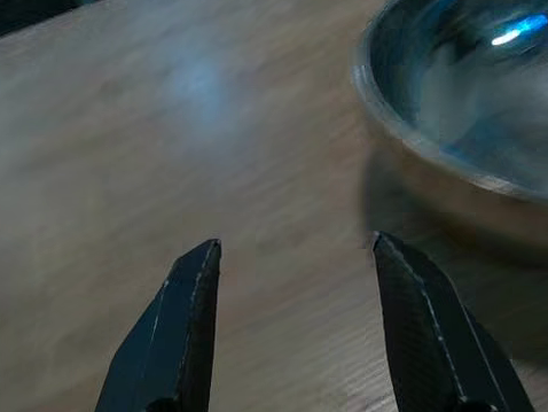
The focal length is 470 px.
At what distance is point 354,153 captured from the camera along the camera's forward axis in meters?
0.232

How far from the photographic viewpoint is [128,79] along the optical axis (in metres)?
0.320

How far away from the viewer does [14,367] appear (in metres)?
0.190

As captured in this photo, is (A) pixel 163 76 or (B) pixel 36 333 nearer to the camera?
(B) pixel 36 333

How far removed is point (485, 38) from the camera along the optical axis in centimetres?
21.2

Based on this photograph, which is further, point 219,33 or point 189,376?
point 219,33

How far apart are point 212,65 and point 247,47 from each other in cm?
2.8

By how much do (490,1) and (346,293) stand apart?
0.476ft

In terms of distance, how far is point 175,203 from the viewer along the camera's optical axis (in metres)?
0.230

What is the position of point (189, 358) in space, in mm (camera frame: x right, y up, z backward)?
(-13, -23, -71)

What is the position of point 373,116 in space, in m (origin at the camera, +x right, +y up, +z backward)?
(0.034, 0.030, -0.159)

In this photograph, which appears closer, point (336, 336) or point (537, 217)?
point (537, 217)

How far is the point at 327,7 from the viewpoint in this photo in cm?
33.1

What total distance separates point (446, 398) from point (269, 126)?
20.0 centimetres

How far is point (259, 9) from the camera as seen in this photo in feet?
1.144

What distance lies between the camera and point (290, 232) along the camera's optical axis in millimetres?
205

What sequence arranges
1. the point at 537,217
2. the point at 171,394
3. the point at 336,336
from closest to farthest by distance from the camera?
the point at 171,394 → the point at 537,217 → the point at 336,336

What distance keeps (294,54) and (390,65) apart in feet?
0.373

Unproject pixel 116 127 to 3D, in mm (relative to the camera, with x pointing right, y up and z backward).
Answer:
(-98, 48, -286)

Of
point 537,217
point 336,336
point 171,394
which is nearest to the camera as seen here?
point 171,394

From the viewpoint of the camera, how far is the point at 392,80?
19.7 cm

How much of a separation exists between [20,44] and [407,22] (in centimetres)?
35.9

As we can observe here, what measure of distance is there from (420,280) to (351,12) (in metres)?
0.280
